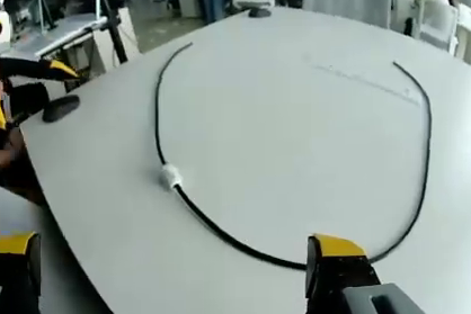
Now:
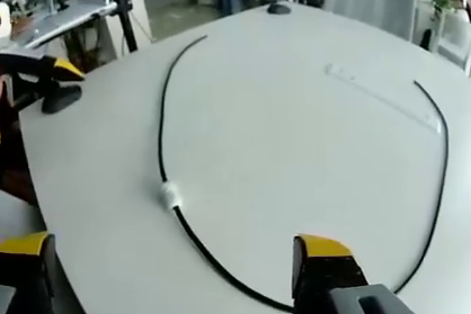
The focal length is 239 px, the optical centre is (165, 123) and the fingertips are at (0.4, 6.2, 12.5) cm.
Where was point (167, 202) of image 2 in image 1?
[168, 182]
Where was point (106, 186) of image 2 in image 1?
[110, 177]
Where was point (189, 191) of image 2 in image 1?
[188, 172]
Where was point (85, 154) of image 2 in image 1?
[87, 153]
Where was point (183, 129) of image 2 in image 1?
[177, 123]
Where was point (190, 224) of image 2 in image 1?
[191, 198]
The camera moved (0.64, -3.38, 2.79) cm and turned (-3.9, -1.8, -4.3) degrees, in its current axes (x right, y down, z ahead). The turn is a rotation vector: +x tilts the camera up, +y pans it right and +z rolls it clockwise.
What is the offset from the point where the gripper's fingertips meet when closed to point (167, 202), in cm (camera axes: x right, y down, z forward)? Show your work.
Same point in image 1: (168, 182)
Lens distortion: small
Without the rotation = (168, 182) rotated by (3.9, 1.8, 4.3) degrees = (172, 165)
Parallax in y = 165 − 202 = -37 px
Pixels from centre = 165 − 123 = 42 px
Depth = (focal length × move down − pixels from centre × move ahead) ÷ parallax = (239 × (-3.38) − 42 × 2.79) ÷ (-37) = (-807.82 − 117.18) ÷ (-37) = -925 ÷ (-37) = 25.0 cm
Right of the camera ≈ 0.2 cm
Down from the camera ≈ 8.7 cm
Offset = (right, down, depth) − fingertips = (0.2, 8.7, 25.0) − (0.4, 6.2, 12.5) = (-0.2, 2.5, 12.5) cm
Between the fingers? no
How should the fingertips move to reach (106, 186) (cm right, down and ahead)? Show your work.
Same point in image 1: (110, 177)
Lens distortion: small
Without the rotation = (110, 177) rotated by (3.9, 1.8, 4.3) degrees = (115, 156)
Parallax in y = 156 − 186 = -30 px
Pixels from centre = 156 − 123 = 33 px
Depth = (focal length × move down − pixels from centre × move ahead) ÷ parallax = (239 × (-3.38) − 33 × 2.79) ÷ (-30) = (-807.82 − 92.07) ÷ (-30) = -899.89 ÷ (-30) = 30.0 cm
Right of the camera ≈ -7.8 cm
Down from the camera ≈ 8.3 cm
Offset = (right, down, depth) − fingertips = (-7.8, 8.3, 30.0) − (0.4, 6.2, 12.5) = (-8.2, 2.1, 17.5) cm
Between the fingers? no
